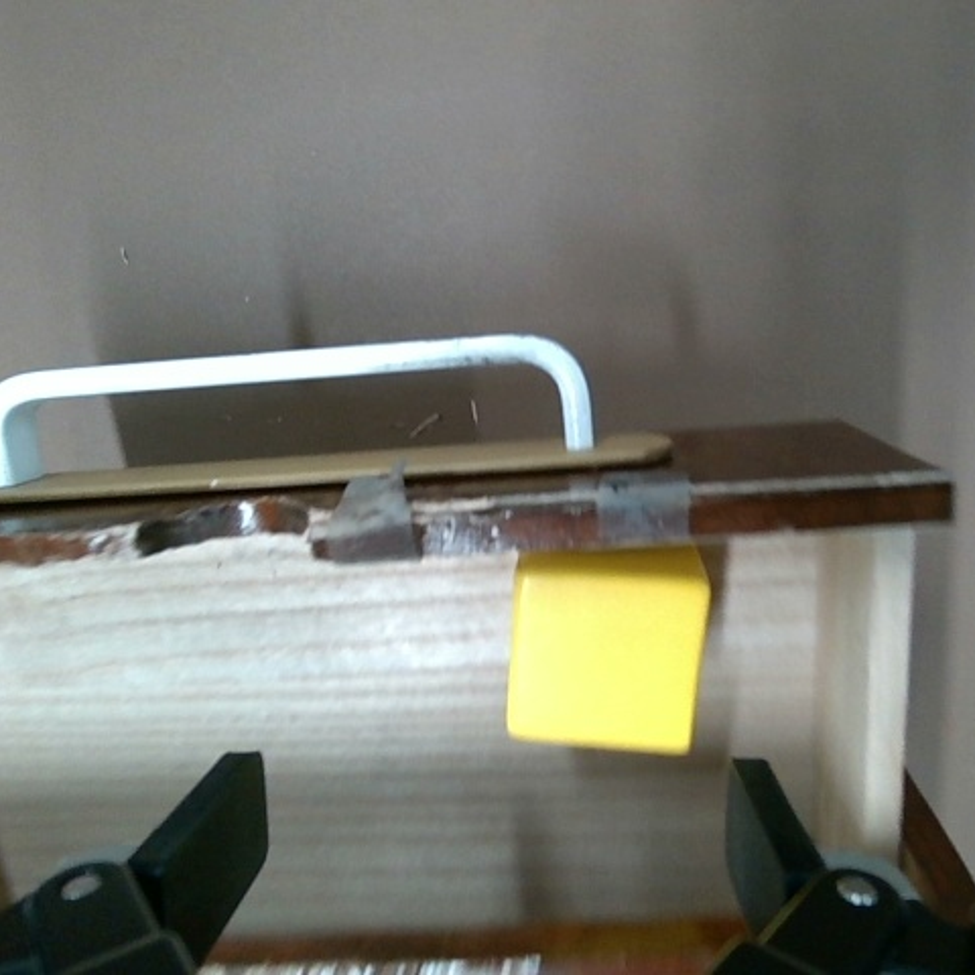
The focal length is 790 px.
Tell me the sideways distance I'd have to cover to line up with the yellow block. In cm, please. Answer: right: 2.4 centimeters
For the tool to point directly at the handle, does it move up or down in the camera picture? Answer: up
Sideways distance, fingertips to the handle in cm? Answer: left: 5.8 centimeters
In the gripper's camera frame: up or down to point at the yellow block? Answer: up
From the fingertips, how far forward (along the gripper axis) is the yellow block in cm? Answer: 3.7 centimeters
